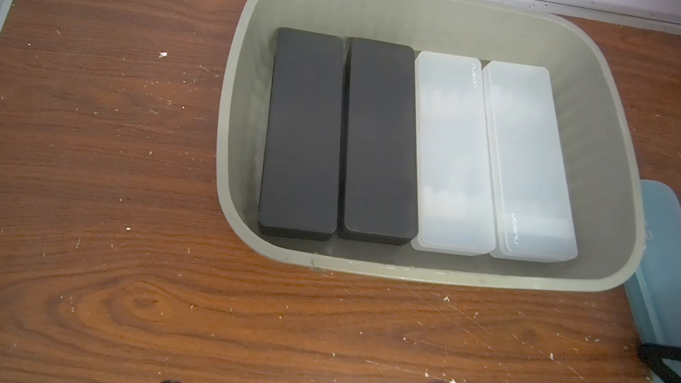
**Work out where to send the fingers, relative to themselves, to reach the shallow grey-green plastic storage box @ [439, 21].**
14.2 cm right / 10.8 cm up / 29.8 cm forward

